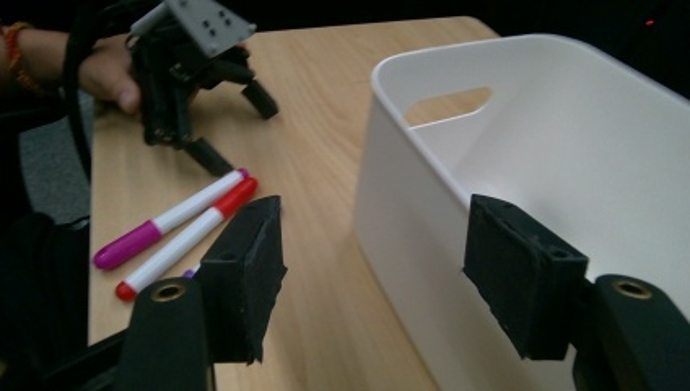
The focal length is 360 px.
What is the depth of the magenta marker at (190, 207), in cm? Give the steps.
True size ≈ 13.1 cm
Edge pixels: (97, 264), (247, 174)
Size in pixels = √((247 - 97)² + (264 - 174)²) = 175 px
Distance from the camera = focal length × true size / size in pixels = 360 × 13.1 / 175 = 26.9 cm
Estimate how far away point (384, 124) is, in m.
0.187
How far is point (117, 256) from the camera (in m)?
0.254
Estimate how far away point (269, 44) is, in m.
0.493
